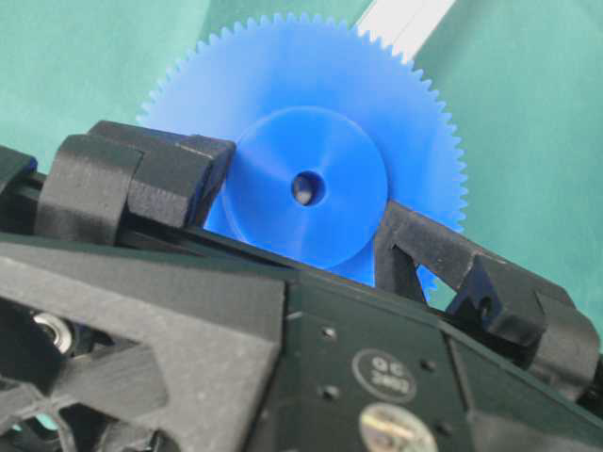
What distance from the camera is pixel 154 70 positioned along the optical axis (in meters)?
0.29

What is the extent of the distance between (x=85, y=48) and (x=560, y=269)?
0.25m

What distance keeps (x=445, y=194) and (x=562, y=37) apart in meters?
0.16

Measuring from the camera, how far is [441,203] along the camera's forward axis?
0.18 metres

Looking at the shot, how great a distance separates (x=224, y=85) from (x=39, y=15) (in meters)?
0.17

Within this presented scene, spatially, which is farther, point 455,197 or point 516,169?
point 516,169

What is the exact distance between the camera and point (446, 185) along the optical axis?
6.95 inches

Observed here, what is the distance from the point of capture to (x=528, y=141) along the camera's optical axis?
0.29m

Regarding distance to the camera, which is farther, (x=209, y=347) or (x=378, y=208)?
(x=378, y=208)

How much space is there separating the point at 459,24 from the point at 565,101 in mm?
63

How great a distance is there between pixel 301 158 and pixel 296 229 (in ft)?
0.07

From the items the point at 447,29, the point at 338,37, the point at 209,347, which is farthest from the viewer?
the point at 447,29

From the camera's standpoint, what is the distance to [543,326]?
4.82 inches

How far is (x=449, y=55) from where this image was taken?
290 millimetres

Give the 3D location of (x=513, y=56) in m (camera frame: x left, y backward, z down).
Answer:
(-0.102, -0.289, -0.084)

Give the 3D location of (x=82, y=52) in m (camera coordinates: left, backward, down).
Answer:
(0.102, -0.289, -0.086)

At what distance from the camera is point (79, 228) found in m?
0.12

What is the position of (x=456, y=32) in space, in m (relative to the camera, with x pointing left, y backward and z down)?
(-0.075, -0.288, -0.095)

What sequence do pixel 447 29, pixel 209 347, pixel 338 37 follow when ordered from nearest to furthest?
pixel 209 347
pixel 338 37
pixel 447 29

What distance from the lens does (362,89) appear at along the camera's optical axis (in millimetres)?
166

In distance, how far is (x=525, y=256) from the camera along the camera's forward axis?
0.30 m

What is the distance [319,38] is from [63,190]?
0.268 feet

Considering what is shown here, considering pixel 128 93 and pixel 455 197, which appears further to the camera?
pixel 128 93
